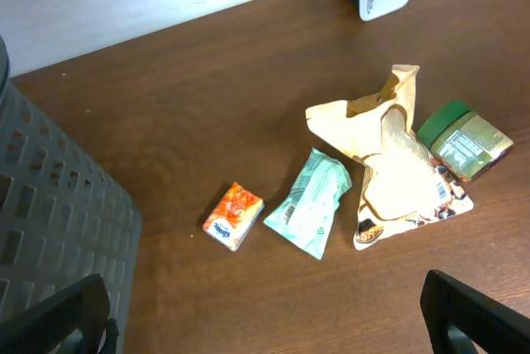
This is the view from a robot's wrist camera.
The approach depth from the fingertips to the green lid at (454, 109) is about 0.300 m.
The gap between the jaw tips and the jar at (460, 138) is about 0.355 m.
The left/right displacement of the green lid at (454, 109) relative to the tool tip is 0.222 m right.
